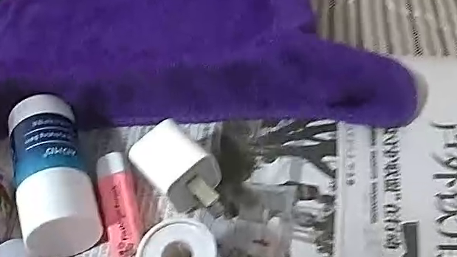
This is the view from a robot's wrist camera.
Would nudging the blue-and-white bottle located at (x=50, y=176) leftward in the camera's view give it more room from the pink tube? yes
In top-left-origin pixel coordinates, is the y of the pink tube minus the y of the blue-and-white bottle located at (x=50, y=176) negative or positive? positive
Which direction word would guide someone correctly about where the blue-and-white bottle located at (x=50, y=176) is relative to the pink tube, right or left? left
